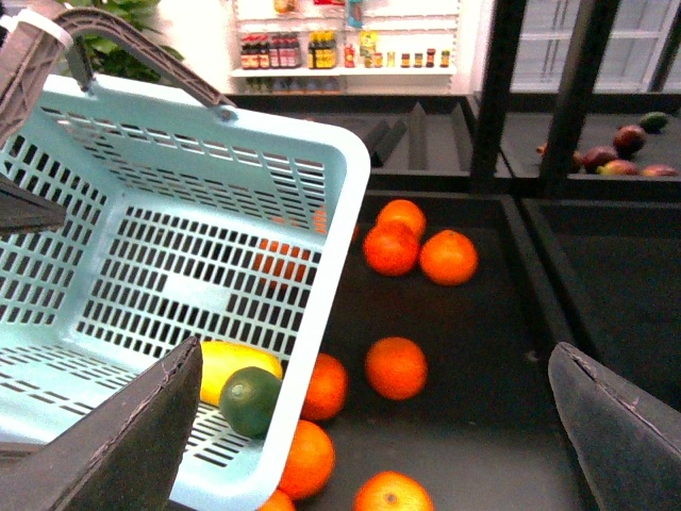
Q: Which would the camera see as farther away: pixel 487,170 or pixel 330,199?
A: pixel 487,170
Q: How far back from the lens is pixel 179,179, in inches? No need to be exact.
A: 19 in
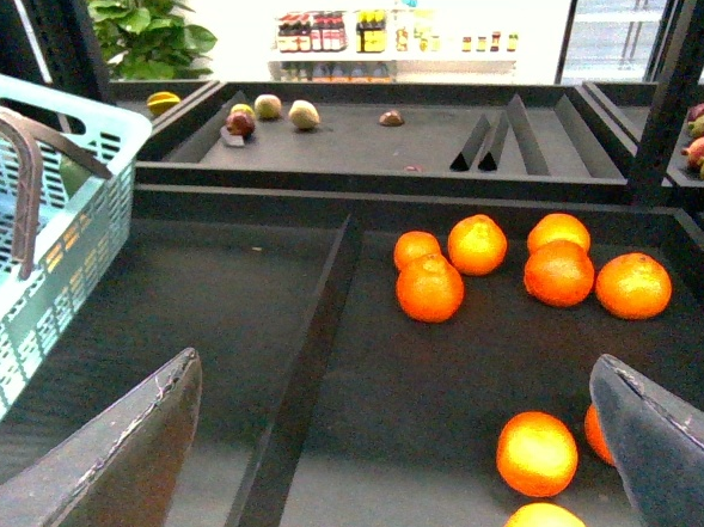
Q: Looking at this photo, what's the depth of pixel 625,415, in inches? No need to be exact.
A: 3 in
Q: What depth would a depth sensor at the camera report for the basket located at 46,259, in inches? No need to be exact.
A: 17 in
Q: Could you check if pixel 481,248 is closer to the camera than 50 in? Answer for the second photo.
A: yes
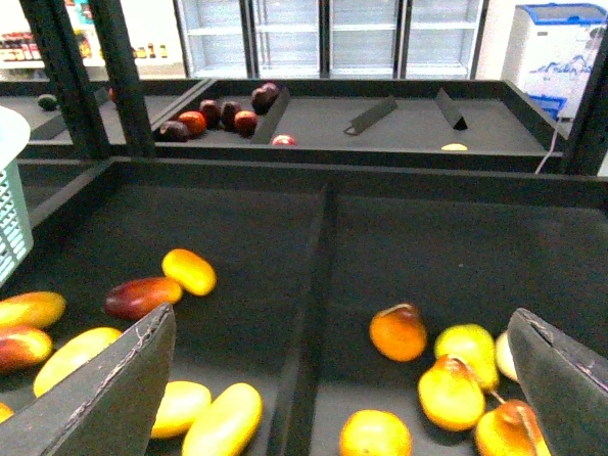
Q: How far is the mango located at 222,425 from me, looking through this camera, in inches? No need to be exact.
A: 18 in
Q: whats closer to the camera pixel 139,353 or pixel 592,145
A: pixel 139,353
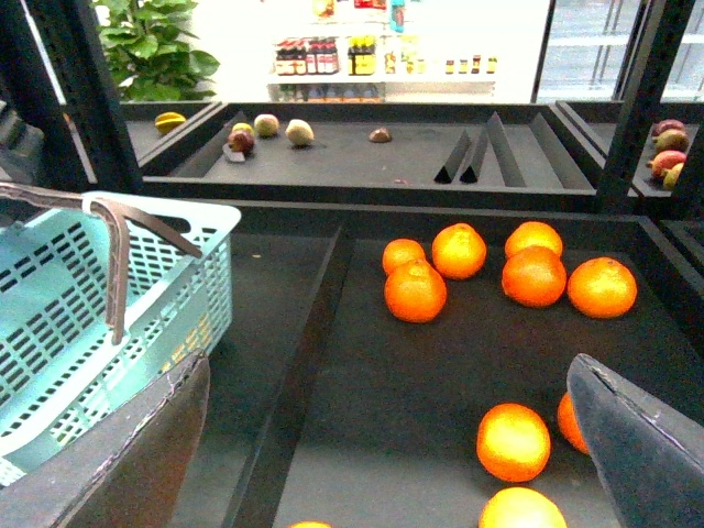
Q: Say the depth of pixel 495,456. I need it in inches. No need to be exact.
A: 19 in
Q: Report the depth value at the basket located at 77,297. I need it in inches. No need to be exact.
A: 27 in
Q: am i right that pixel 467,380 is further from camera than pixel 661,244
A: no
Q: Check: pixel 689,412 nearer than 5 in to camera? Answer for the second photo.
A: yes
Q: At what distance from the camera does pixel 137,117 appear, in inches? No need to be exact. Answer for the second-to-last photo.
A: 40 in
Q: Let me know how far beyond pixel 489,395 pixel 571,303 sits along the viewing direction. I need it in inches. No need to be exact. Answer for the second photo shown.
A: 4 in
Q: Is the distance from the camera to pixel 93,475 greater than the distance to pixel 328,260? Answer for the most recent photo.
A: no
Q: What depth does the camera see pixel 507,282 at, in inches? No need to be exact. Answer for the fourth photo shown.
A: 29 in
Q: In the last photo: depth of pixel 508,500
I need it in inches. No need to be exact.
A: 16 in
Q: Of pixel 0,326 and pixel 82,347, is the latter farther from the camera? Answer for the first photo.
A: yes
